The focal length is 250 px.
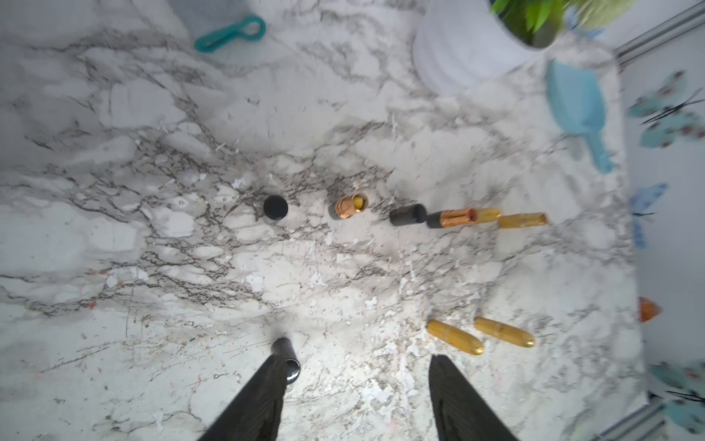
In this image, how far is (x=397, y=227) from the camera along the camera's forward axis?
0.976 ft

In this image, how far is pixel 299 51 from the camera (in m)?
0.264

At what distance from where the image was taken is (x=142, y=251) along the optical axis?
7.97 inches

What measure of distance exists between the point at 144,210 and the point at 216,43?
157mm

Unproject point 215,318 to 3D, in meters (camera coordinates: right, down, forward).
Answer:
(-0.125, 0.078, 0.220)

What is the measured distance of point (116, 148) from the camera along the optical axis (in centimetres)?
20.0

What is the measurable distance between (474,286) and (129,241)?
381 millimetres

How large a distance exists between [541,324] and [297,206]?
41.4 centimetres

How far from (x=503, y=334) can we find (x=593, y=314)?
300 millimetres

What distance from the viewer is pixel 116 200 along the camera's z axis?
0.651 feet

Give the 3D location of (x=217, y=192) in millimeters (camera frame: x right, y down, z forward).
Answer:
(-127, -28, 226)

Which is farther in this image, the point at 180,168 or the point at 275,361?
the point at 180,168

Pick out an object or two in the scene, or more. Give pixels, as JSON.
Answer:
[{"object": "black cap", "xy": [286, 355]}]

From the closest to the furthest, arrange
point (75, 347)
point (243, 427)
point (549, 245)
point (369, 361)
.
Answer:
point (243, 427), point (75, 347), point (369, 361), point (549, 245)

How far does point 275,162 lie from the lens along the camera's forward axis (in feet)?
0.810

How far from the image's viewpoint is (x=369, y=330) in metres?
0.276

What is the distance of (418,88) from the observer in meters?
0.321

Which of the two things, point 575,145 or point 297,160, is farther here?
point 575,145
